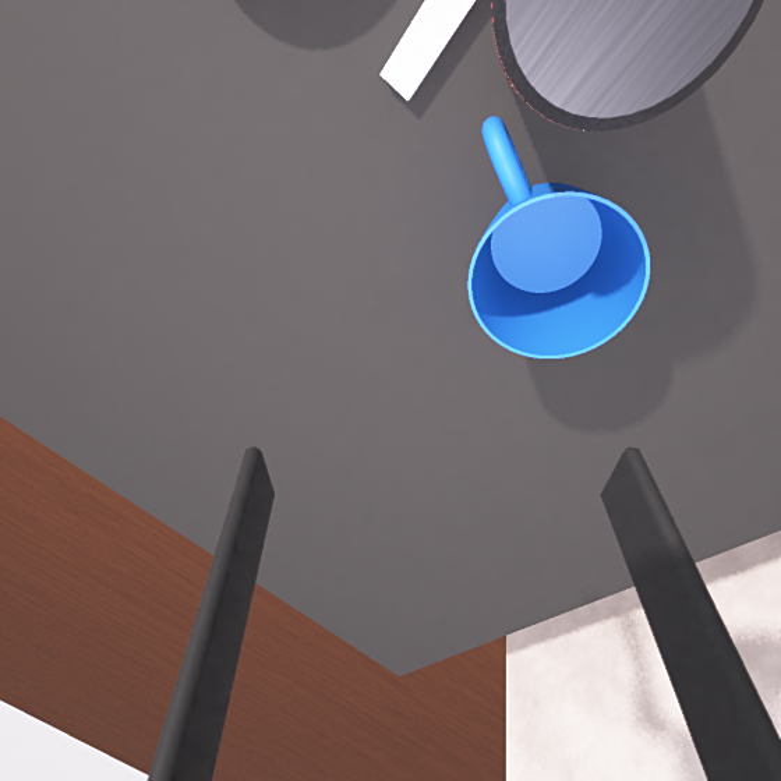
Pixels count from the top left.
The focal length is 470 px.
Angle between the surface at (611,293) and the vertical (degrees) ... 6
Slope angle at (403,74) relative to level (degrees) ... 0
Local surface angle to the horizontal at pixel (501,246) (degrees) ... 0
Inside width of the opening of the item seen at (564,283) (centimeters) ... 7.6
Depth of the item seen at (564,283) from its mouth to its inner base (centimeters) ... 6.8
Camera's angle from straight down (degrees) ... 35
